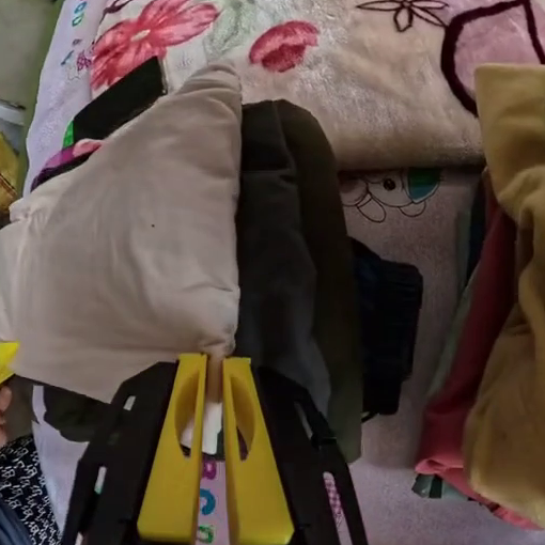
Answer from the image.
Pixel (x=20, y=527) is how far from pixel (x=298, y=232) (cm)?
72.7 centimetres
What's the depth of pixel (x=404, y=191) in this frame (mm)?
328 millimetres
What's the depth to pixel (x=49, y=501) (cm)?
42.5 centimetres
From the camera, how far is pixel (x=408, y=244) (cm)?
32.0 centimetres
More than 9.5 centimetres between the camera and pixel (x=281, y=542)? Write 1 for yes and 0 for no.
0
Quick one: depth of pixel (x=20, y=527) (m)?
0.297 metres
